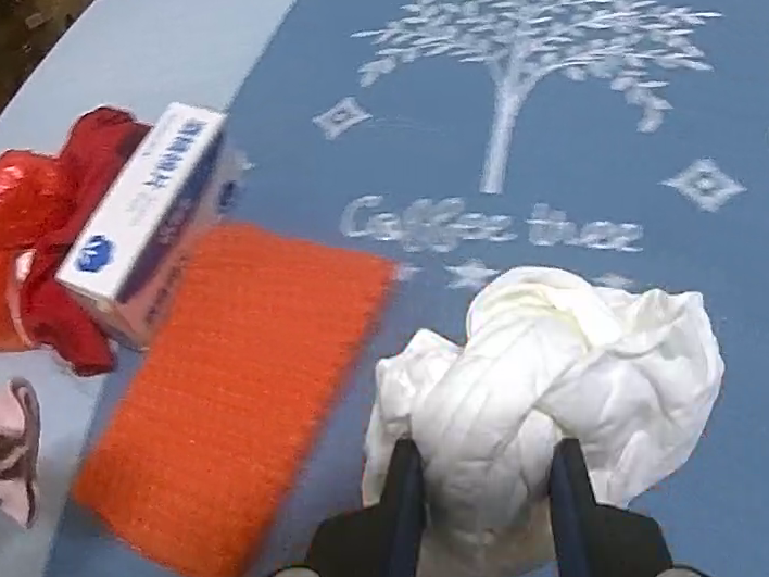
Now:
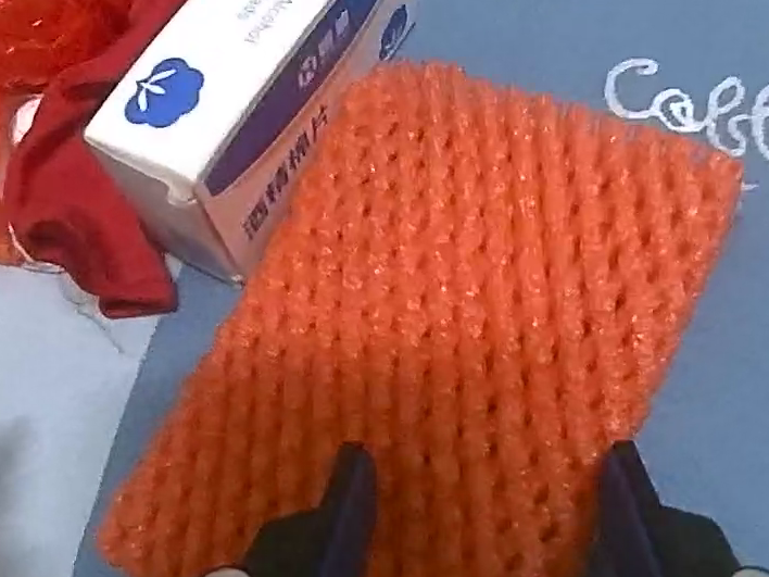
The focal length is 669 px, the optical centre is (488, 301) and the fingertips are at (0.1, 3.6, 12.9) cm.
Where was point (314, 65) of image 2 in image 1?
[170, 231]
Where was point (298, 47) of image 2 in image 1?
[159, 224]
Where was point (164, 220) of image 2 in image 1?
[102, 319]
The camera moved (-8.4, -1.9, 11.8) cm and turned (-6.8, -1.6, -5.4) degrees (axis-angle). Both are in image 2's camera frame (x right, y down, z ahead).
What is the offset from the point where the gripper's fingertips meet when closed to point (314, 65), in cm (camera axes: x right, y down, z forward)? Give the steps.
Same point in image 1: (170, 231)
Lens distortion: too large to triangulate
Depth by eye ≈ 14.5 cm
Right of the camera ≈ -4.0 cm
Down from the camera ≈ -5.5 cm
Offset = (right, down, depth) - fingertips = (-4.0, -5.5, 14.5) - (0.1, 3.6, 12.9) = (-4.1, -9.1, 1.6) cm
Is that point where the fingertips would close? no
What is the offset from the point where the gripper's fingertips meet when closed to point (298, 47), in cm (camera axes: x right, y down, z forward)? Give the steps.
Same point in image 1: (159, 224)
Lens distortion: too large to triangulate
Depth by eye ≈ 13.3 cm
Right of the camera ≈ -4.1 cm
Down from the camera ≈ -5.5 cm
Offset = (right, down, depth) - fingertips = (-4.1, -5.5, 13.3) - (0.1, 3.6, 12.9) = (-4.2, -9.1, 0.4) cm
Is that point where the fingertips would close? no
